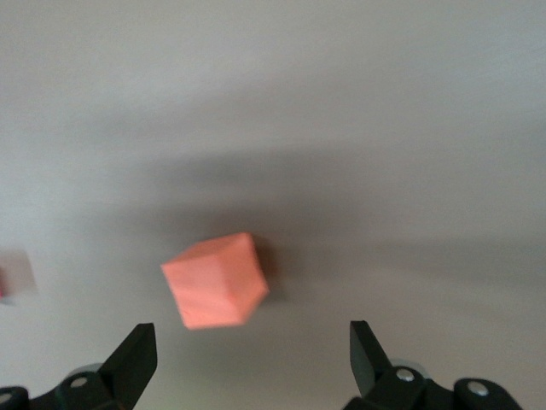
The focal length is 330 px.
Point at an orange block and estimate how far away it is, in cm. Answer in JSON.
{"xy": [215, 279], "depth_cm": 25.8}
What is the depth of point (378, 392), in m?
0.095
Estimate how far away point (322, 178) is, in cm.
29.1
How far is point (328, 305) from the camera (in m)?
0.319
